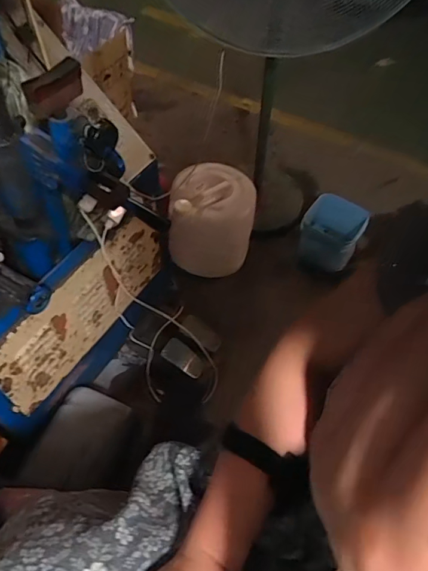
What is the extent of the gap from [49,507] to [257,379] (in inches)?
49.46

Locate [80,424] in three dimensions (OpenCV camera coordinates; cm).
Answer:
(-35.7, 37.1, 116.2)

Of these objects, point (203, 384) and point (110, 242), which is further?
point (203, 384)

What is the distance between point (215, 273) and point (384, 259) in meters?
0.710

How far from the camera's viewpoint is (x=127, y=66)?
4.450 ft

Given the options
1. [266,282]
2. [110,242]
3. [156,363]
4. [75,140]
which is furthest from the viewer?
[266,282]

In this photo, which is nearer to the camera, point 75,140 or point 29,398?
point 75,140

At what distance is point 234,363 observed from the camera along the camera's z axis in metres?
1.680

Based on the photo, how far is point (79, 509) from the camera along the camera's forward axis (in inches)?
18.13

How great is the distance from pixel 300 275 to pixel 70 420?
3.247ft

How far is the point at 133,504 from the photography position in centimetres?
44.9

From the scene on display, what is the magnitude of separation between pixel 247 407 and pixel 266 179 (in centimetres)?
98.1

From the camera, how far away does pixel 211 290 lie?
65.60 inches

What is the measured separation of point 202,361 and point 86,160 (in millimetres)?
853

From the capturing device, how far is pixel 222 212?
142.5 centimetres

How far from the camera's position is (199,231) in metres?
1.504

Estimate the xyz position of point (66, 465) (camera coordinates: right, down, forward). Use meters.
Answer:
(-0.395, 0.479, 1.161)

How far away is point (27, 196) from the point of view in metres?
0.846

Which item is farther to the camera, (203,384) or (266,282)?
(266,282)

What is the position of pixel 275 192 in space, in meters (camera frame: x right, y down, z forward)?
(0.262, -0.398, 1.862)

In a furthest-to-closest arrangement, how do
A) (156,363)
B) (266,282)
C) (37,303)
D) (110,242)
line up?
(266,282) → (156,363) → (110,242) → (37,303)

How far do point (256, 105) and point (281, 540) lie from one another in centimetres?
230.3

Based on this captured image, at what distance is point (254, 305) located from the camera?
1.700m
